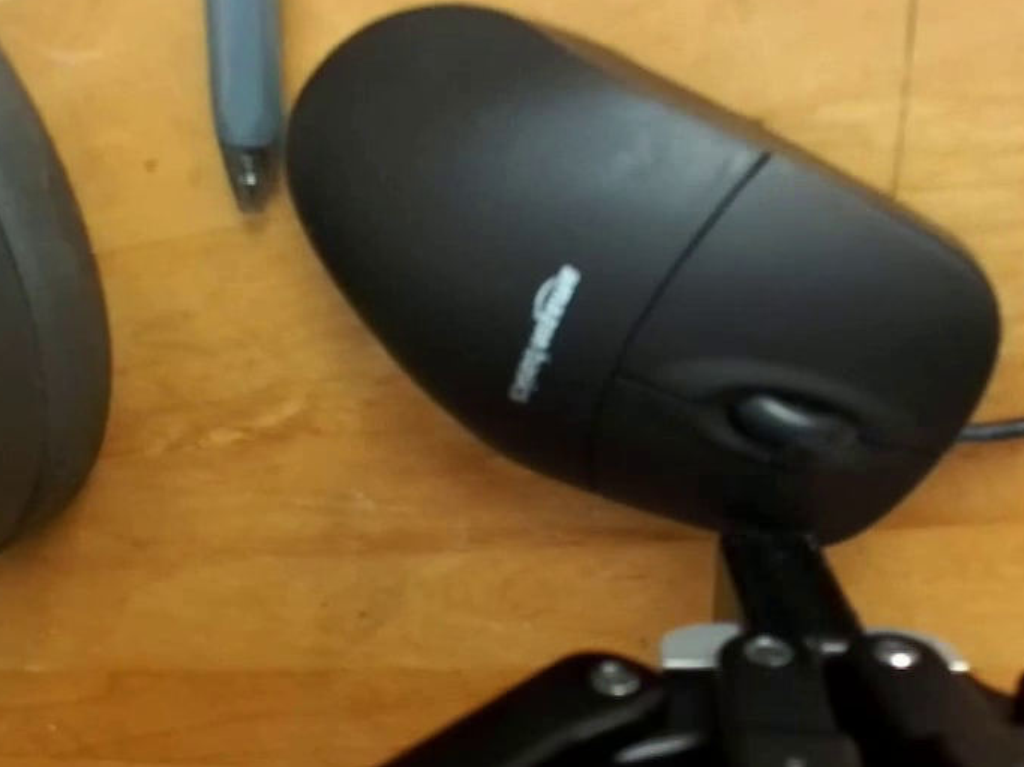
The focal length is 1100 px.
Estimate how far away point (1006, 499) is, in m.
0.174
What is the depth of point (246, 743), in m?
0.276
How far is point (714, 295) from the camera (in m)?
0.138
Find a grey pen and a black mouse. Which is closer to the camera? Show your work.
Grey pen: pixel (251, 144), depth ≈ 17.0 cm
Black mouse: pixel (697, 327), depth ≈ 14.0 cm
Depths: 14.0 < 17.0
Closer: black mouse
